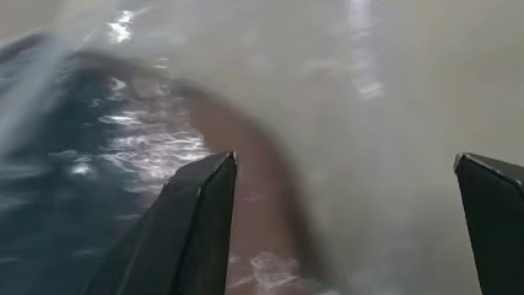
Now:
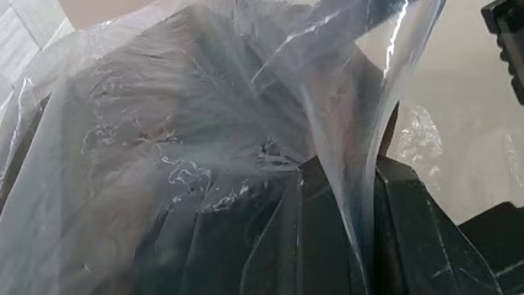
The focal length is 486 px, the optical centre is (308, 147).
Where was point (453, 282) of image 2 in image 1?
on the gripper
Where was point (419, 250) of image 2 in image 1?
on the gripper
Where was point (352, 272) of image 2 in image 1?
on the gripper
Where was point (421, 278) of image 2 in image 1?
on the gripper
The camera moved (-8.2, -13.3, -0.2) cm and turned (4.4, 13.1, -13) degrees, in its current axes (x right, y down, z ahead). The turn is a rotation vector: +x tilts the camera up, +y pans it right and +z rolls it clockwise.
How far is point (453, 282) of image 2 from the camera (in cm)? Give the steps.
Match in image 1: it moves with the camera, so can't triangulate
Depth ≈ 6.3 cm
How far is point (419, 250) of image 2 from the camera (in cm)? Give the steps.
Match in image 1: it moves with the camera, so can't triangulate
Depth ≈ 6.5 cm
